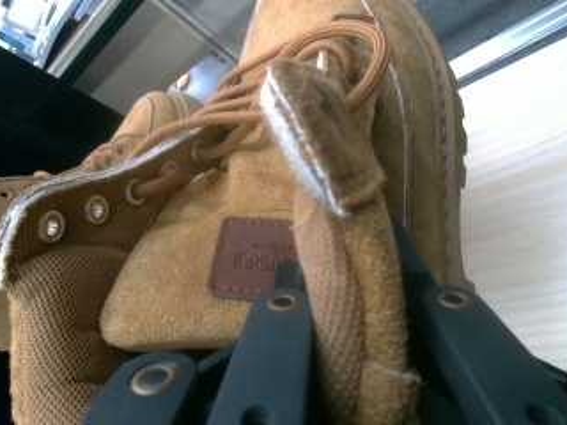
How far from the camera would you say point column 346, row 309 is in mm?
68 mm
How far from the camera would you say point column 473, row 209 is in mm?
349 mm
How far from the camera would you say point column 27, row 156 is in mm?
1370 mm
